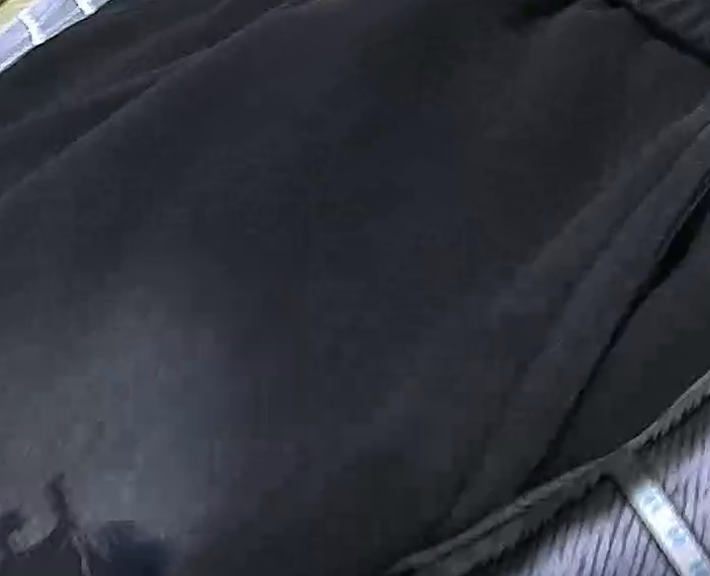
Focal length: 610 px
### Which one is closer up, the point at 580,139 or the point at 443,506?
point at 443,506

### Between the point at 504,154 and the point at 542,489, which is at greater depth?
point at 504,154

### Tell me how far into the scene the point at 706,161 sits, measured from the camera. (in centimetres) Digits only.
10.8

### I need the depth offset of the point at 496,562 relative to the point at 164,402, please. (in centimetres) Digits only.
-2.4

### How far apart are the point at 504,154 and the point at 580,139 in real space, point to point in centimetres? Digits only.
1.8

